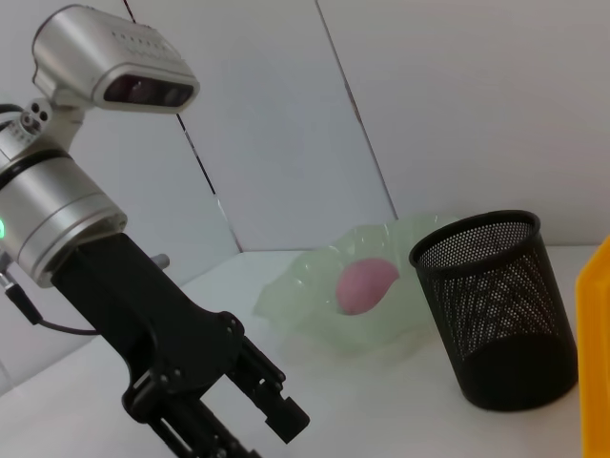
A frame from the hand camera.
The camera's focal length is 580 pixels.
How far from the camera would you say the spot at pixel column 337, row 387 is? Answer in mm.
roughly 467 mm
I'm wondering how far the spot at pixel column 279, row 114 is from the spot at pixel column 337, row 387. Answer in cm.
roughly 41.0 cm
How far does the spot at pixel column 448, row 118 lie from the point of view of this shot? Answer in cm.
roughly 57.0 cm
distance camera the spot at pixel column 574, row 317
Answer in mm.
roughly 423 mm
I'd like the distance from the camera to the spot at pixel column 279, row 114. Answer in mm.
roughly 760 mm
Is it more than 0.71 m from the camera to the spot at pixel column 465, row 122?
no
